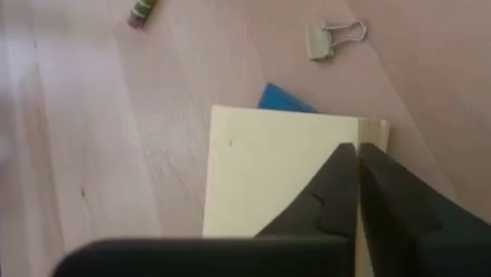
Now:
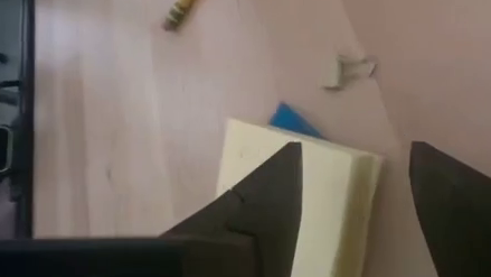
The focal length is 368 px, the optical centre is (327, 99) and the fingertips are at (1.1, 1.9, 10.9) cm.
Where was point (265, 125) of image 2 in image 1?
[253, 108]
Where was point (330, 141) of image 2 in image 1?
[326, 116]
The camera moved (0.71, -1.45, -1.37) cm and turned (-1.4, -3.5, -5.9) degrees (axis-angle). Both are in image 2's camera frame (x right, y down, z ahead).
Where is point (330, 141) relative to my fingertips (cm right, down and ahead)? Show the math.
Match in image 1: (326, 116)
Lens distortion: small
Corrected for the turn = (326, 116) rotated by (1.4, 3.5, 5.9) degrees = (347, 108)
Parallax in y = 108 - 141 = -33 px
Pixels from centre = 108 - 99 = 9 px
Depth = (focal length * move down - pixels from centre * move ahead) / parallax = (368 * (-1.45) - 9 * (-1.37)) / (-33) = (-533.6 - (-12.33)) / (-33) = -521.27 / (-33) = 15.8 cm
Right of the camera = (x - centre x) * depth / focal length = (330 - 327) * 15.8 / 368 = 0.1 cm
Down from the camera = (y - centre y) * depth / focal length = (141 - 99) * 15.8 / 368 = 1.8 cm
Offset = (right, down, depth) - fingertips = (0.1, 1.8, 15.8) - (1.1, 1.9, 10.9) = (-1.0, -0.1, 4.9) cm
Is that point where the fingertips would close? no
